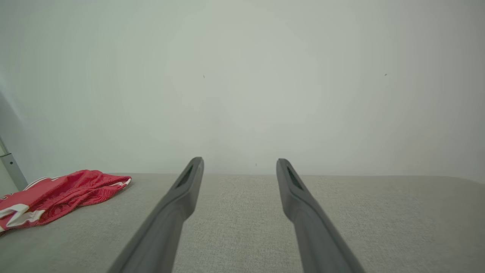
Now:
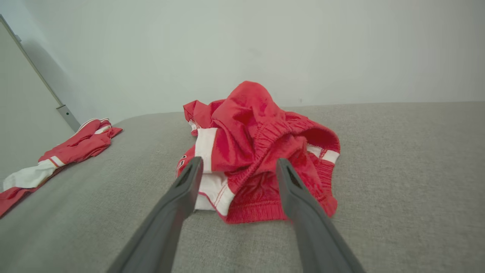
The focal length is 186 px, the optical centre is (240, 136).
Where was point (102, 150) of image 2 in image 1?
[50, 216]
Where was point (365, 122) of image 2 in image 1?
hidden
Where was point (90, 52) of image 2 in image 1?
[54, 104]
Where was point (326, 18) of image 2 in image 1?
[273, 102]
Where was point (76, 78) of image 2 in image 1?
[31, 125]
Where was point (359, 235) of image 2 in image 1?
out of view
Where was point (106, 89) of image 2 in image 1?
[62, 140]
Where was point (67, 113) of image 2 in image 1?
[11, 162]
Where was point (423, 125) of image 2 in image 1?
[336, 201]
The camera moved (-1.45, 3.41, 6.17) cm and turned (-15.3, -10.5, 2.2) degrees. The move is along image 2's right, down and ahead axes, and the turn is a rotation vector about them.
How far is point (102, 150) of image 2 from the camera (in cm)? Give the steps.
In image 1: (50, 216)
Lens distortion: too large to triangulate
Depth ≈ 36.7 cm
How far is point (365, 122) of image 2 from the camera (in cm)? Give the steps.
In image 1: hidden, so can't triangulate
Depth ≈ 25.5 cm
